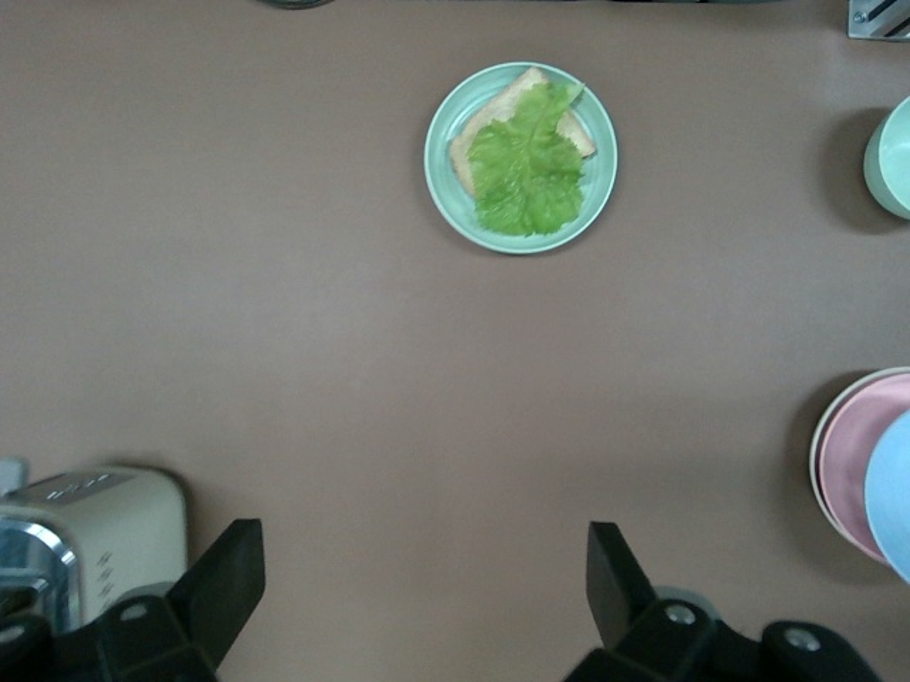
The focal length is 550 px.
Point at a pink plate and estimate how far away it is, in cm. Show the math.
Location: (858, 425)
Edges: (848, 537), (871, 384)
Apparent span = √((871 − 848)² + (537 − 384)²) = 155 px
Real span ≈ 15.7 cm
Depth = focal length × real span / apparent span = 550 × 15.7 / 155 = 55.7 cm
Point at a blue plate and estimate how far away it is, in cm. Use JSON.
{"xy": [462, 103], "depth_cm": 59.0}
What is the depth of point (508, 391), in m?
0.59
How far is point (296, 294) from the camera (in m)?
0.60
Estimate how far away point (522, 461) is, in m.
0.59
